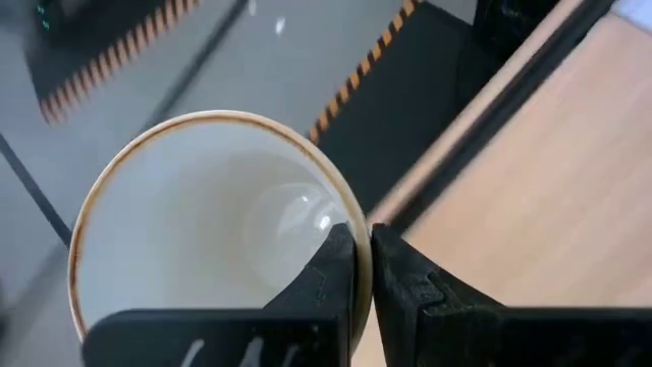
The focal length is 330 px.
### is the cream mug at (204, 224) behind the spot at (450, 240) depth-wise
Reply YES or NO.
NO

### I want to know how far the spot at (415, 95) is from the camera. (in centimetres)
The spot at (415, 95) sits about 103.5 centimetres away.

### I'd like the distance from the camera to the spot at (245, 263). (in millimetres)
Close to 145 millimetres.

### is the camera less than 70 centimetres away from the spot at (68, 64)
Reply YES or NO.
NO

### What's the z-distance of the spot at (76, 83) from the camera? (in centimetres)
Estimated at 167.4 centimetres.

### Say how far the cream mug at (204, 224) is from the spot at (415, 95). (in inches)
Somewhere around 39.4 inches.

